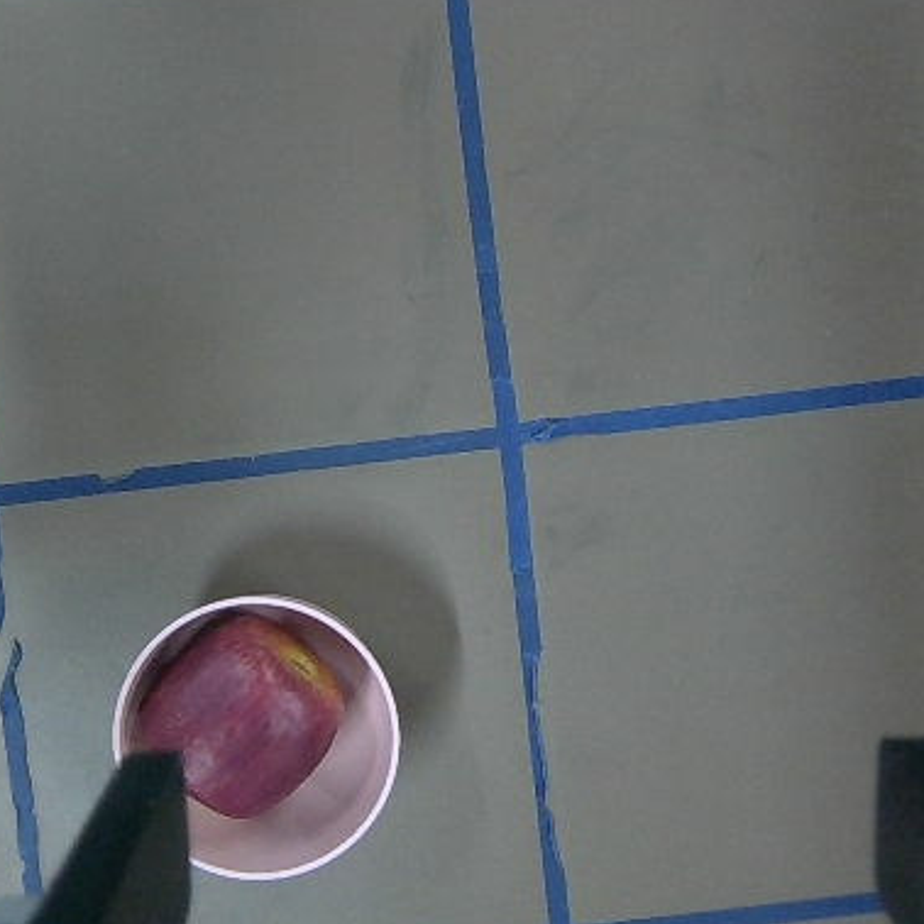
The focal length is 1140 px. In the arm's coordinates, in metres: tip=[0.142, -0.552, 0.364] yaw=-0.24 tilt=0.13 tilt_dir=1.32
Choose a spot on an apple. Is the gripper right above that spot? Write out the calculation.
Apple: at (248, 702)
Going straight down, the gripper lands at: (475, 507)
Error right in the image: about -0.098 m
Error up in the image: about -0.074 m
Image right, in the arm's axes = (cos(yaw), sin(yaw)) = (cos(-0.24), sin(-0.24)) = (0.971, -0.238)
Image up, in the arm's axes = (-sin(yaw), cos(yaw)) = (0.238, 0.971)
Move = error right * image right + error up * image up = -0.098 * (0.971, -0.238) + (-0.074) * (0.238, 0.971) = (-0.113, -0.049) m
Target = tip + move = (0.142, -0.552) + (-0.113, -0.049) = (0.029, -0.601) m
Length of the move = sqrt((-0.113)^2 + (-0.049)^2) = 0.123 m
Lined up (within 0.02 m)? 0.123 >= 0.02, so no
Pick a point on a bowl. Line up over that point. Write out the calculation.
Bowl: at (284, 842)
Going straight down, the gripper lands at: (475, 507)
Error right in the image: about -0.089 m
Error up in the image: about -0.143 m
Image right, in the arm's axes = (cos(yaw), sin(yaw)) = (cos(-0.24), sin(-0.24)) = (0.971, -0.238)
Image up, in the arm's axes = (-sin(yaw), cos(yaw)) = (0.238, 0.971)
Move = error right * image right + error up * image up = -0.089 * (0.971, -0.238) + (-0.143) * (0.238, 0.971) = (-0.120, -0.118) m
Target = tip + move = (0.142, -0.552) + (-0.120, -0.118) = (0.022, -0.670) m
Length of the move = sqrt((-0.120)^2 + (-0.118)^2) = 0.168 m
Lined up before the move (within 0.02 m)? 0.168 >= 0.02, so no
